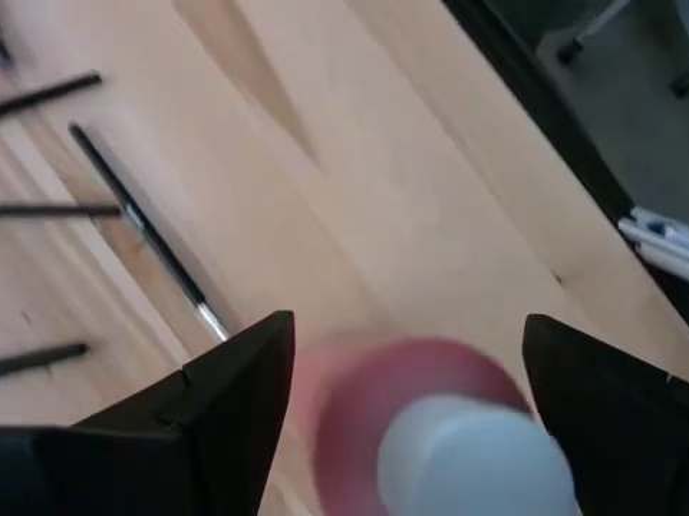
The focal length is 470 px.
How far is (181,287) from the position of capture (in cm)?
22.1

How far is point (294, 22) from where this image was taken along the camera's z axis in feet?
0.837

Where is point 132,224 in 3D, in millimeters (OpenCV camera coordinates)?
(-99, -16, 223)

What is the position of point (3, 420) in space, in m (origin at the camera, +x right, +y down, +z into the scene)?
(-0.144, 0.069, 0.202)

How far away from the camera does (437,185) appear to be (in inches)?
9.93

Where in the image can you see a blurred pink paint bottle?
(431, 429)

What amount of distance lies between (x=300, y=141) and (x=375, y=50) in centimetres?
7.0

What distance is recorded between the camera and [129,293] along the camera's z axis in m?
0.218

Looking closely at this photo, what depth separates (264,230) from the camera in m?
0.233

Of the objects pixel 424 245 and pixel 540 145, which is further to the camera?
pixel 540 145

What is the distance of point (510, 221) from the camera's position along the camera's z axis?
0.839 feet

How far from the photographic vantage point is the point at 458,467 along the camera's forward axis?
6.6 cm

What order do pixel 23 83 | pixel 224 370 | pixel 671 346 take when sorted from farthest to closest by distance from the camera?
pixel 671 346 → pixel 23 83 → pixel 224 370

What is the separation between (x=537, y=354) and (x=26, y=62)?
0.260m

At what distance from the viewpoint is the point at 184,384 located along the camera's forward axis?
0.073m

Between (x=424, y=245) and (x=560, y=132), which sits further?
(x=560, y=132)

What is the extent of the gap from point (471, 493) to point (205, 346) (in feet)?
0.575

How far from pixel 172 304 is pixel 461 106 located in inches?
7.37
